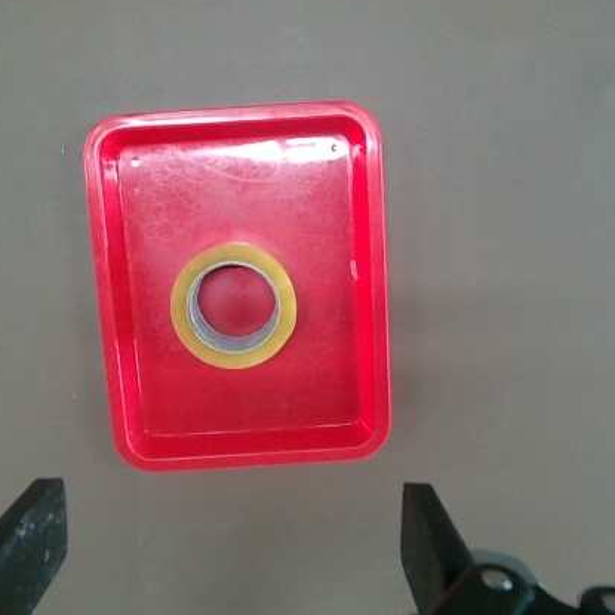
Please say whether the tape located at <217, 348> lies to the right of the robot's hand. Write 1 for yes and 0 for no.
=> 0
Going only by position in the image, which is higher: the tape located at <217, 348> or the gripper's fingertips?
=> The tape located at <217, 348>.
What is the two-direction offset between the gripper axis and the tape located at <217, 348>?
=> Left: 4.0 cm, then down: 3.5 cm.
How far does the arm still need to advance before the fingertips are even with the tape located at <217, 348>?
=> Approx. 35.0 cm.
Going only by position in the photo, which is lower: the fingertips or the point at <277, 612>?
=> The point at <277, 612>.
